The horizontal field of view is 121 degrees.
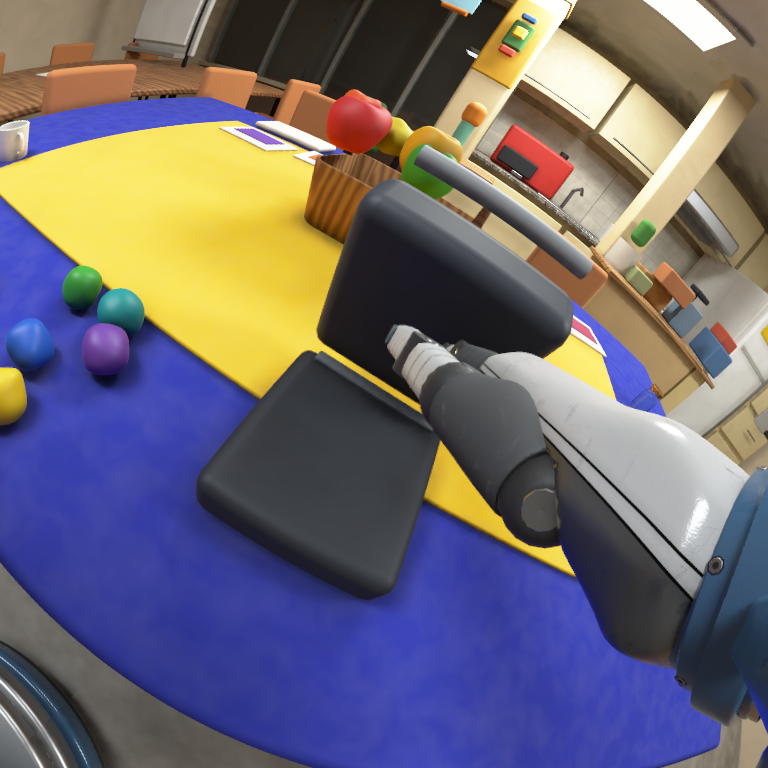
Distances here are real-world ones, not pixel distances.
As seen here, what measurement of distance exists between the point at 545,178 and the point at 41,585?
13.105 ft

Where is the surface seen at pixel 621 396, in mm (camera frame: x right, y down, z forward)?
(789, 42, 1025)

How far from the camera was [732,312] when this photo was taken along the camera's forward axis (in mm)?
2397

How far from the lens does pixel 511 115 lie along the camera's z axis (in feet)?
10.446

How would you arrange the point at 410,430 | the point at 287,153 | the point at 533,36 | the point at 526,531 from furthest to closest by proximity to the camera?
the point at 533,36, the point at 287,153, the point at 410,430, the point at 526,531

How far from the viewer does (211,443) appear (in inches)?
13.67

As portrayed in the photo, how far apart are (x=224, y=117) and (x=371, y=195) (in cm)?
147.2

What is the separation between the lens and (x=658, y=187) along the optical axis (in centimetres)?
187.5

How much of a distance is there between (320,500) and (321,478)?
0.072 ft

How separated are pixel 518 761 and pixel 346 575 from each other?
12.94 inches

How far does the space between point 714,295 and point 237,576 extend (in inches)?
183.25

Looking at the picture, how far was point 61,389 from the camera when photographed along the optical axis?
0.285 m

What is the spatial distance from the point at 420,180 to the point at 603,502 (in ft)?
2.093

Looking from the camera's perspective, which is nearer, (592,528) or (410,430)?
(592,528)

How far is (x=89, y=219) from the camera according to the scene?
438 mm

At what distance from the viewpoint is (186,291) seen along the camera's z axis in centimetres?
45.0

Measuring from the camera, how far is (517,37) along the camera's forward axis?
1583mm

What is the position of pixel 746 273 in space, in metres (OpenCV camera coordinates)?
(4.305, -1.312, 2.605)

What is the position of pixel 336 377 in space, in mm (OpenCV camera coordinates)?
(-54, -7, 407)

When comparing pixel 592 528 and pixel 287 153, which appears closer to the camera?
pixel 592 528

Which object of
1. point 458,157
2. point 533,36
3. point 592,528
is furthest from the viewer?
point 533,36

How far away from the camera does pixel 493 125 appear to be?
3.328 meters

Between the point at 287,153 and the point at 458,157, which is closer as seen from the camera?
the point at 458,157
